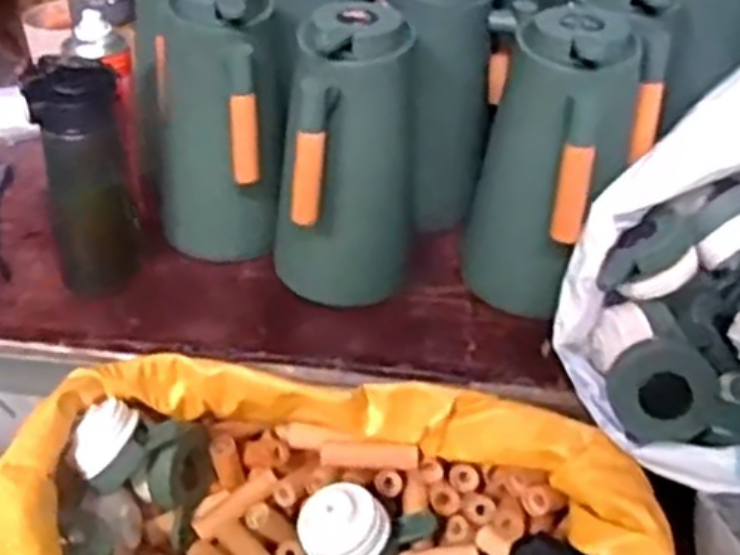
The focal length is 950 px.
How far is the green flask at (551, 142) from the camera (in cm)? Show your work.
Opposite edges: (593, 6), (517, 316)
Physical size ≈ 27.5 cm
Size in pixels = √((593 - 517)² + (316 - 6)²) = 319 px
Depth = focal length · physical size / size in pixels = 950 · 27.5 / 319 = 81.9 cm
